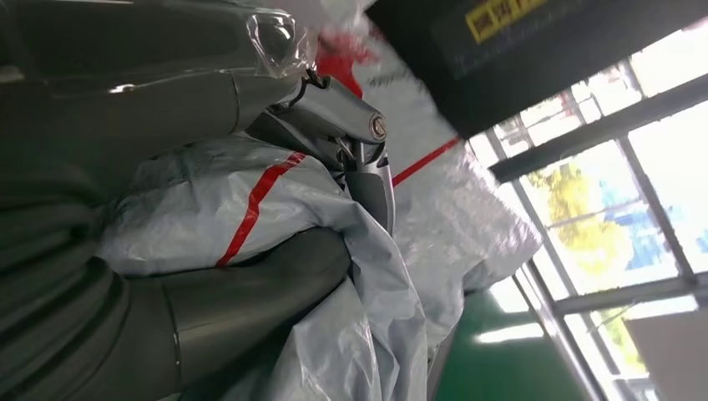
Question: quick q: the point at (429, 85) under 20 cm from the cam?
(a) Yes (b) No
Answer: b

